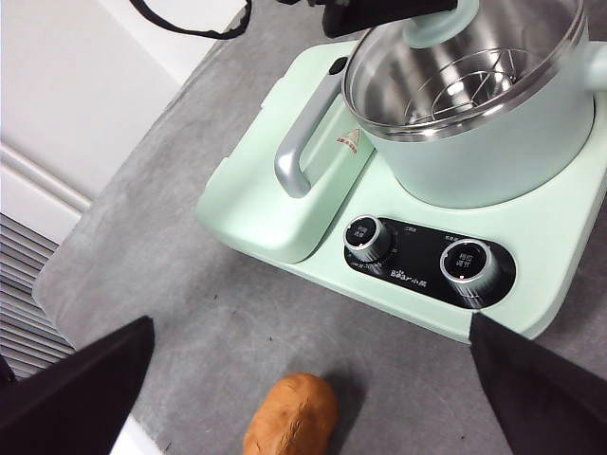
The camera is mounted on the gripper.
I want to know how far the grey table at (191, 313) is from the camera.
Its depth is about 50.4cm.
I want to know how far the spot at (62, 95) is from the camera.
Its depth is about 130.9cm.
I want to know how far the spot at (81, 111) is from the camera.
Its depth is about 135.7cm.
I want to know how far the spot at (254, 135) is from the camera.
Its depth is about 47.0cm.
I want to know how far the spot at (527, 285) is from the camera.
Its depth is about 26.2cm.
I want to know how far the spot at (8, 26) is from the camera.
Its depth is about 116.7cm.
